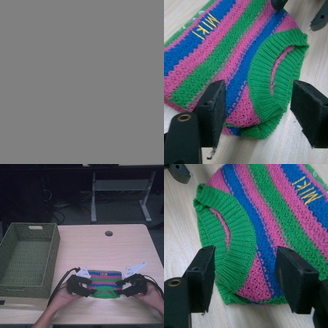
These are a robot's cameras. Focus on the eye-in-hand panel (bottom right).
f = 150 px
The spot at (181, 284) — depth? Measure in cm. I'd say 6.3 centimetres.
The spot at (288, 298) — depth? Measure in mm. Around 82 millimetres.
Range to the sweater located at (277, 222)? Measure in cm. Maybe 13.9 centimetres.
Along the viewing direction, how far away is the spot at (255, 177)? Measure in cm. The spot at (255, 177) sits about 16.2 centimetres away.
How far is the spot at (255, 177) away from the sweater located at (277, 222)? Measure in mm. That's roughly 61 millimetres.
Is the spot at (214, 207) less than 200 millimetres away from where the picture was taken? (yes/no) Yes
